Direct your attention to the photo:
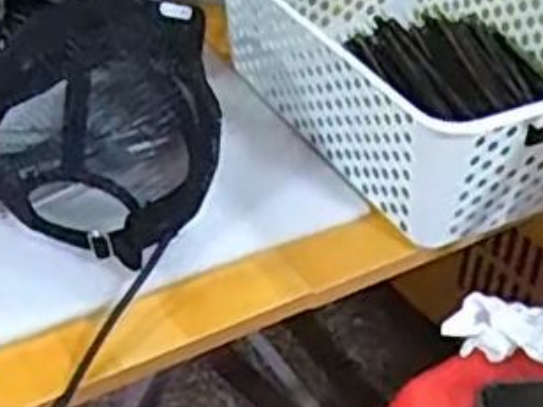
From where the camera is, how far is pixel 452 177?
66.2 cm

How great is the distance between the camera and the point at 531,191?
708 millimetres

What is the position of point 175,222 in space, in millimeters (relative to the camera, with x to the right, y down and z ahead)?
(-62, 13, 678)

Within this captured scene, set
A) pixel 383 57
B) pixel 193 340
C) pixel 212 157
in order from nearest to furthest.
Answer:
pixel 193 340 → pixel 212 157 → pixel 383 57

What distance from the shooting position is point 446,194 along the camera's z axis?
0.673m

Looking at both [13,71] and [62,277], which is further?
[13,71]

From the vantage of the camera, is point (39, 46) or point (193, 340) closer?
point (193, 340)

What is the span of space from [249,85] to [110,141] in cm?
16.2

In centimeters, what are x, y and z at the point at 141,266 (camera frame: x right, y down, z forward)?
(-8.1, 4.0, 65.3)

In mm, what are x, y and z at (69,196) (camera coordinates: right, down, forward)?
(-142, -5, 728)

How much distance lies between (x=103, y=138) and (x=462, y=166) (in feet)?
0.833

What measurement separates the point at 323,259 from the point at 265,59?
18.5 cm

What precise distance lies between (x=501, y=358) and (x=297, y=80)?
0.243 metres

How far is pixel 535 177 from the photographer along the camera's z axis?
27.49 inches

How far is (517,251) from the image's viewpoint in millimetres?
1124

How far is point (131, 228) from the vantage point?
65.6 cm

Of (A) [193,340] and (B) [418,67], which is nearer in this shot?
(A) [193,340]

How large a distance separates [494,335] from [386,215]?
0.349 ft

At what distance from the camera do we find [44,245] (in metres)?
0.671

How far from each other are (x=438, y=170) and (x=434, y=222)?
44 millimetres

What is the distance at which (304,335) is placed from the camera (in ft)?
4.004

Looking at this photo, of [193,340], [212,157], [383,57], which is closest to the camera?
[193,340]

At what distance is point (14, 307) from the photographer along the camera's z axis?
0.683 metres
